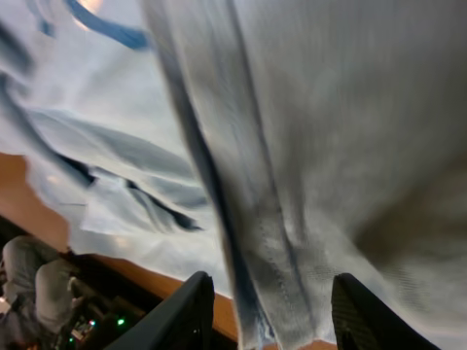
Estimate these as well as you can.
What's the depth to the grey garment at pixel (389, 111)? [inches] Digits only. 3.1
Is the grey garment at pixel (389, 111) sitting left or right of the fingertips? right
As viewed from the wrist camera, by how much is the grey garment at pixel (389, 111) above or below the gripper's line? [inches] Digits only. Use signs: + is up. 2.1
